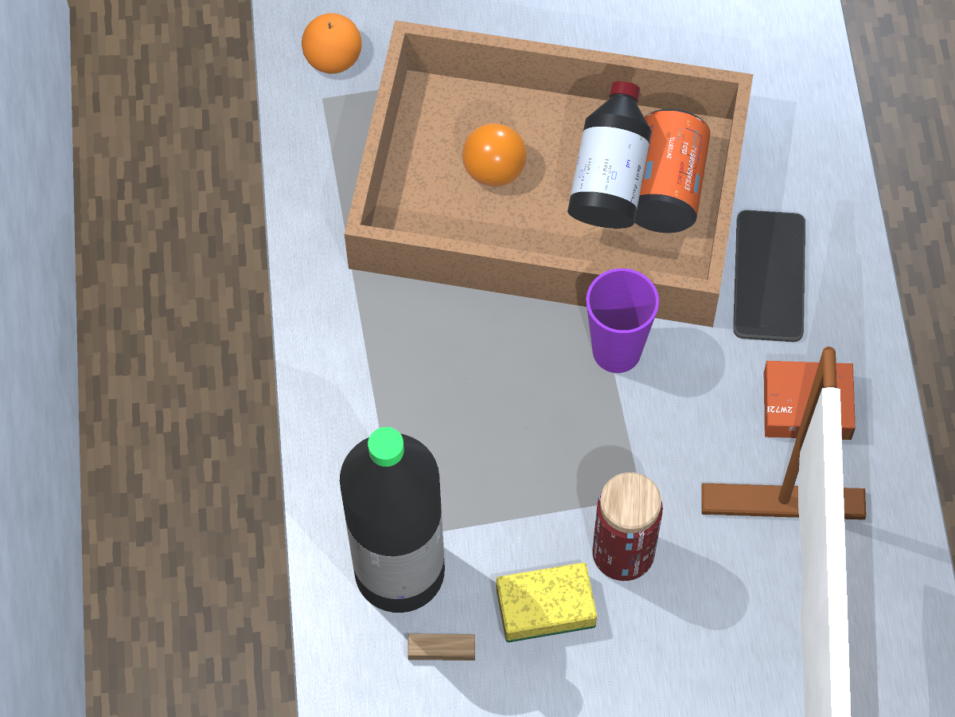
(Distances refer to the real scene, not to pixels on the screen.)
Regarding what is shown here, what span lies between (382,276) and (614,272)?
0.264m

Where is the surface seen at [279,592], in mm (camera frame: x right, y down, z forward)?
(-254, 300, 2914)

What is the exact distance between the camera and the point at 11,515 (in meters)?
2.447

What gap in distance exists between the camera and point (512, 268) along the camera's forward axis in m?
2.282

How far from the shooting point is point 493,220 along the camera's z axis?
2.371 m

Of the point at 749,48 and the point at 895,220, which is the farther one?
the point at 895,220

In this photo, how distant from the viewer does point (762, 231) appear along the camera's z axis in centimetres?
235.7

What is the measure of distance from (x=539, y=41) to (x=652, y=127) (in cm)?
20.1

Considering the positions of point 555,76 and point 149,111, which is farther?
point 149,111

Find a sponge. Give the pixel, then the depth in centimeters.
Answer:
[546,602], 216.0 centimeters

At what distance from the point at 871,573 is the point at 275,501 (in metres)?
1.001

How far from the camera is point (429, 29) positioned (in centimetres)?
238.7

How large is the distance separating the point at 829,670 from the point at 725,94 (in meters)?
0.780

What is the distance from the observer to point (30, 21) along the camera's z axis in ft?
9.542

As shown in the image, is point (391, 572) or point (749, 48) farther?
point (749, 48)

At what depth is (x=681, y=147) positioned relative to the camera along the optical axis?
2.322m

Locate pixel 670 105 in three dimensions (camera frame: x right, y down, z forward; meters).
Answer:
(0.205, -0.269, 2.418)

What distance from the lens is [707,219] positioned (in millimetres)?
2369
